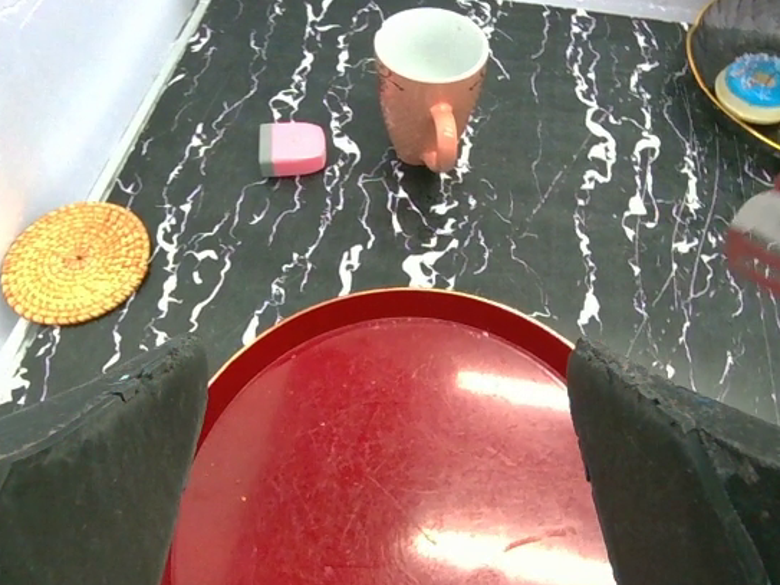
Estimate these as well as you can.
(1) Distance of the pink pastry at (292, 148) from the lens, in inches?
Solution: 19.5 inches.
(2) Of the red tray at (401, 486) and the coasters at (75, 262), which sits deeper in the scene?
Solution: The coasters.
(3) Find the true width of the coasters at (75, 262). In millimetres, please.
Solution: 106 millimetres.
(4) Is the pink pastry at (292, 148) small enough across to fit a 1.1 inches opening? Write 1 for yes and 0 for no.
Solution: 0
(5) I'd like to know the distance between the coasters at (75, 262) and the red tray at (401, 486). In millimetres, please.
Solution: 285 millimetres.
